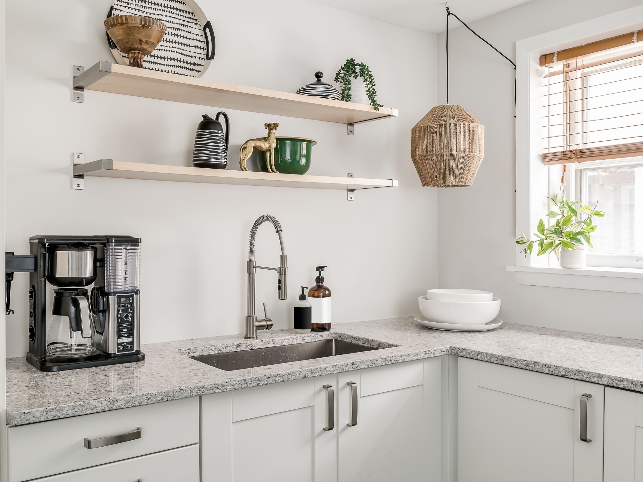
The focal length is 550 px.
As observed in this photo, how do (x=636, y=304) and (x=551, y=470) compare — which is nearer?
(x=551, y=470)

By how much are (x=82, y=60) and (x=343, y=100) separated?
1.03 m

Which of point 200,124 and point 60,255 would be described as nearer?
point 60,255

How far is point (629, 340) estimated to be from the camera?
7.11 ft

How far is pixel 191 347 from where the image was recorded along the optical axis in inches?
79.2

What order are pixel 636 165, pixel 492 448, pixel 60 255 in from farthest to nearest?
pixel 636 165, pixel 492 448, pixel 60 255

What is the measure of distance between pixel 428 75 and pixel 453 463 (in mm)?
1918

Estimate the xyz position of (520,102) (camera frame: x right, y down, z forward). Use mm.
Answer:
(924, -642, 2572)

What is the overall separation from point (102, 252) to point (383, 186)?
121cm

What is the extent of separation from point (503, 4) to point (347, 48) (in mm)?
745

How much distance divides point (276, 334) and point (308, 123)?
3.10 feet

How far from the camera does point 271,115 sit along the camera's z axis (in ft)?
7.79

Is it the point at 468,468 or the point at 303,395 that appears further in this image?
the point at 468,468

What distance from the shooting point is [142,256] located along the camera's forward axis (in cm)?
205

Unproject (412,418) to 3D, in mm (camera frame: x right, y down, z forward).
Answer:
(325, 635, 1982)

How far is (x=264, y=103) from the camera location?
2.17m

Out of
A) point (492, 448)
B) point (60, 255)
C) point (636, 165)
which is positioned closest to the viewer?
point (60, 255)

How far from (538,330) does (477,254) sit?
20.5 inches

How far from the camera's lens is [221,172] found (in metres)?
1.96

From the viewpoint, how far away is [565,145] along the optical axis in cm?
249

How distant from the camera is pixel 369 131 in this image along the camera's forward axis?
269 centimetres

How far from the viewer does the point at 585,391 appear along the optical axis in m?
1.66

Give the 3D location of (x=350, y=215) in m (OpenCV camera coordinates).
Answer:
(0.14, -0.12, 2.62)
